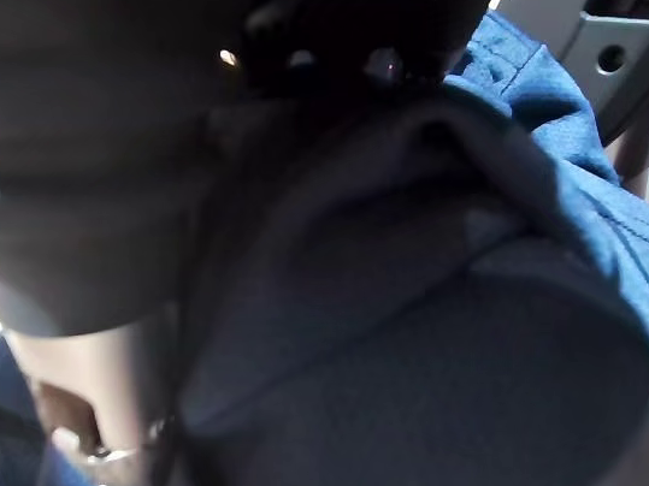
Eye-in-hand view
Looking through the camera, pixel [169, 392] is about 0.074m away.
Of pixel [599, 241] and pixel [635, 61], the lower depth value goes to pixel [599, 241].
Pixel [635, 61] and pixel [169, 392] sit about 0.217m from each other.
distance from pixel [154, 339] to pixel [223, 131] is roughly 0.042m
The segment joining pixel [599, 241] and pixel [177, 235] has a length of 0.082m.
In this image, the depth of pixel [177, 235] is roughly 0.065m.
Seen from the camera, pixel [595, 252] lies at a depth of 0.081m.
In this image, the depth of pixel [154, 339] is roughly 0.068m.
